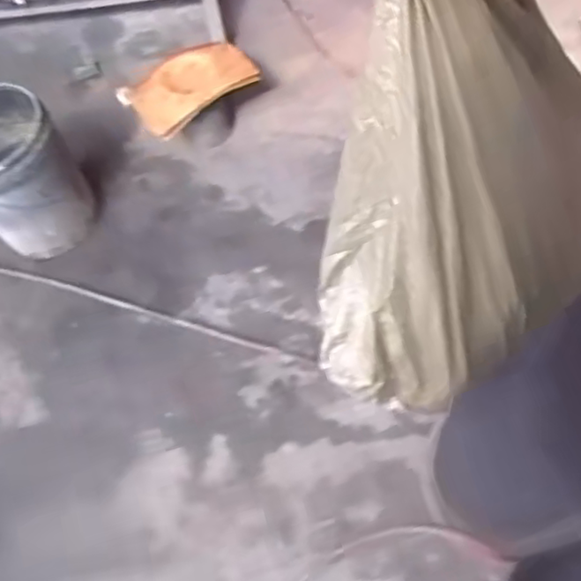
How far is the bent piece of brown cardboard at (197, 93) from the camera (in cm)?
175.3
